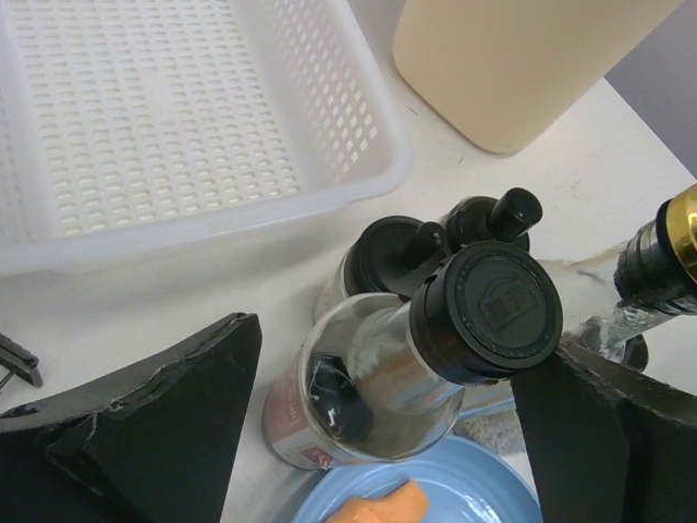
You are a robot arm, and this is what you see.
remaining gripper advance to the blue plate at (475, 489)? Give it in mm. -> 10
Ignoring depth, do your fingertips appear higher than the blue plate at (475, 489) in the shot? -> yes
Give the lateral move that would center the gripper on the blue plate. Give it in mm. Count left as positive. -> -66
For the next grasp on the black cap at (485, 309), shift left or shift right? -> right
